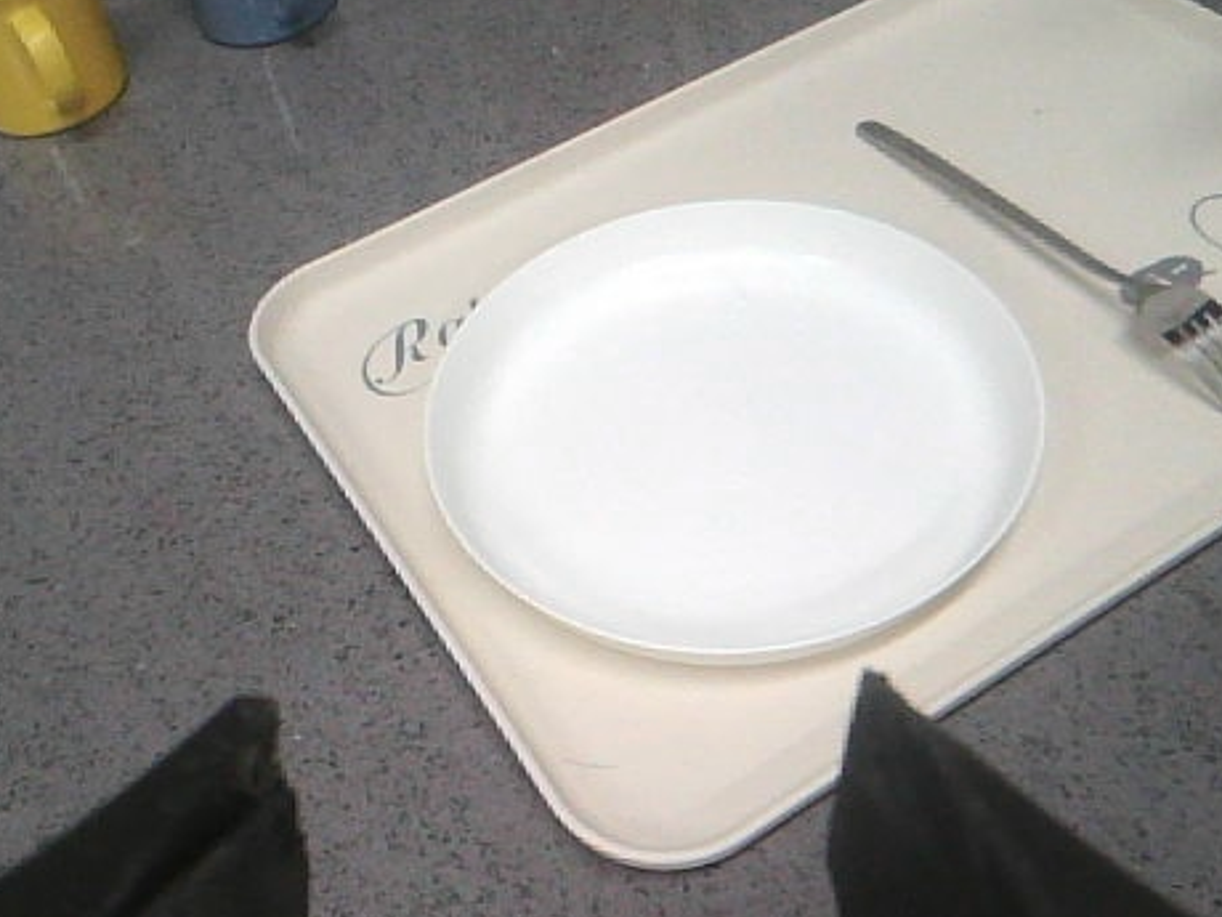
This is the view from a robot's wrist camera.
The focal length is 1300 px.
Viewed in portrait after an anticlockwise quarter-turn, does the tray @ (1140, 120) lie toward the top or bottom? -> Top.
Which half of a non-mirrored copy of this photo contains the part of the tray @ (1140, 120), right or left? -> Right.
